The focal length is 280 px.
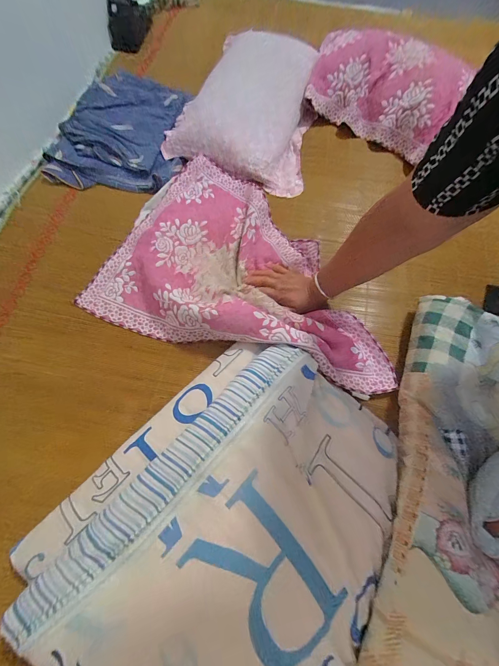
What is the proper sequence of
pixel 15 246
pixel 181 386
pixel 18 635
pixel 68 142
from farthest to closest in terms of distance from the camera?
pixel 68 142 > pixel 15 246 > pixel 181 386 > pixel 18 635

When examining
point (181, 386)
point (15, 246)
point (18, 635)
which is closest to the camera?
point (18, 635)

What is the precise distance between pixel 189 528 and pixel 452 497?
1.138 ft

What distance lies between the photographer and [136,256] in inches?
22.68

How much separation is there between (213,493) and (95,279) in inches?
18.09

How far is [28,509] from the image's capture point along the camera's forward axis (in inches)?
16.72

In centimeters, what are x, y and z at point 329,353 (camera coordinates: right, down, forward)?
(14.1, 3.6, 49.8)

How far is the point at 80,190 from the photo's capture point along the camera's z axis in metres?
0.648

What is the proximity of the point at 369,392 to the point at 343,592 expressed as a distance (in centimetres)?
28.2

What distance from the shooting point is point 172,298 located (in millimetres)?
503

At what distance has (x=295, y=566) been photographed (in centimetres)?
35.0

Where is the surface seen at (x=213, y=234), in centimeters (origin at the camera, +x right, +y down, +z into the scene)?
(-7.8, -21.7, 62.4)

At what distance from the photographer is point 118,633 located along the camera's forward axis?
0.317 metres

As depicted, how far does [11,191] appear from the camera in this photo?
2.033ft

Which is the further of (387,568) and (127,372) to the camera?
(127,372)

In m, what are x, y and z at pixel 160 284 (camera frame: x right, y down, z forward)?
(-0.162, -0.087, 0.515)

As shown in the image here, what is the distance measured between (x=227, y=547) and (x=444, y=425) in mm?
350

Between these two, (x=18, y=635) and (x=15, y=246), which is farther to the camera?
(x=15, y=246)

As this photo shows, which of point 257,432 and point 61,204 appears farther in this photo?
point 61,204

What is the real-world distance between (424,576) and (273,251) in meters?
0.550

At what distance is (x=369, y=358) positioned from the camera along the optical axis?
0.538 m

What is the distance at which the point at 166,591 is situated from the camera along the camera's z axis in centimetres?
33.1

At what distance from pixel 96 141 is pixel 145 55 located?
1.234 feet
